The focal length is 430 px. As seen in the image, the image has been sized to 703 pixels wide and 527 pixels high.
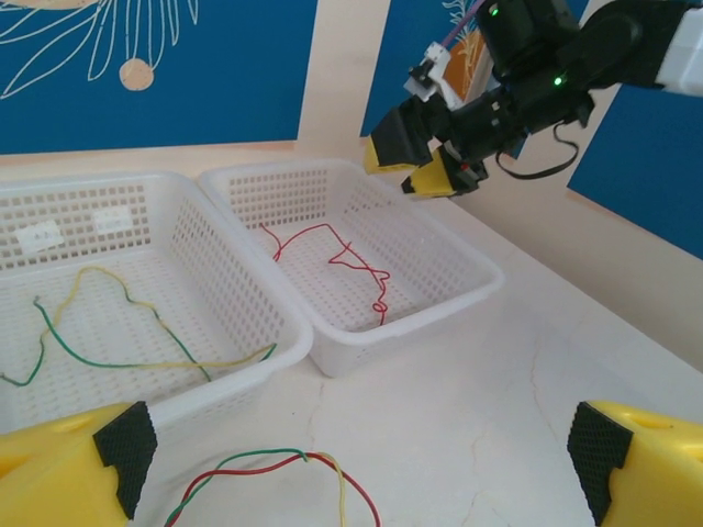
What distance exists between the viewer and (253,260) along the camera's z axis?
1.424ft

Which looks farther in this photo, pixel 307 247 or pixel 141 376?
pixel 307 247

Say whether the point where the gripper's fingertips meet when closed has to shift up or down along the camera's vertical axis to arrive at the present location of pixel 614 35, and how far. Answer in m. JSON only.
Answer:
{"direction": "up", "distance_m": 0.199}

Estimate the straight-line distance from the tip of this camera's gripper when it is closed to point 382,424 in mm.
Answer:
364

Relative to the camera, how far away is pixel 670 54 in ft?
0.970

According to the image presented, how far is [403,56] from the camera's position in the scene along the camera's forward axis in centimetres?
69.6

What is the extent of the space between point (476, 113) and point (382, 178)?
43.5 cm

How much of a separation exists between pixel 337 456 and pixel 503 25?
0.411 metres

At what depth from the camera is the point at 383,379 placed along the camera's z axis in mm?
481

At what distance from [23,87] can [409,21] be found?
0.519 m

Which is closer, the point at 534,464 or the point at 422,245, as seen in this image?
the point at 534,464

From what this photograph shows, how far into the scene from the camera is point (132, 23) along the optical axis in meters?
0.457

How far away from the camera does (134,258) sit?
544 mm

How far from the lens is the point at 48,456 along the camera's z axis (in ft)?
0.228

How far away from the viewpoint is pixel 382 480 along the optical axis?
1.264ft

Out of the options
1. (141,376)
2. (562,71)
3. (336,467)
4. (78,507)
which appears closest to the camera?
(78,507)

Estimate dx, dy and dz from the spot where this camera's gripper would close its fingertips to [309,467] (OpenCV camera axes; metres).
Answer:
(-0.040, 0.147, 0.288)

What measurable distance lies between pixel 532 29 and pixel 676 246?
18.90 inches

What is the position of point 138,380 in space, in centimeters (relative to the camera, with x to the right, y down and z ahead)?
(-20.3, 11.2, 40.8)

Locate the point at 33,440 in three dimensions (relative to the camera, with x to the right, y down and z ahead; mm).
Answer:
(-55, 31, 74)

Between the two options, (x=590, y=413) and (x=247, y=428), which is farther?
(x=247, y=428)

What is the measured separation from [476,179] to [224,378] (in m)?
0.319

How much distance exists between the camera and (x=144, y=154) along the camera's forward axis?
54.2cm

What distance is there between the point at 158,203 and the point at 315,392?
310 millimetres

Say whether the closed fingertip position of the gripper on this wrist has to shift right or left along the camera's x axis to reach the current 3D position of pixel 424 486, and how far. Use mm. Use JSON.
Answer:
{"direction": "right", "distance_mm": 64}

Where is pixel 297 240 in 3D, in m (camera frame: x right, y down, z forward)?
(-0.083, -0.033, 0.656)

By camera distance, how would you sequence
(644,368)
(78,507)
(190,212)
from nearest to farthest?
(78,507), (190,212), (644,368)
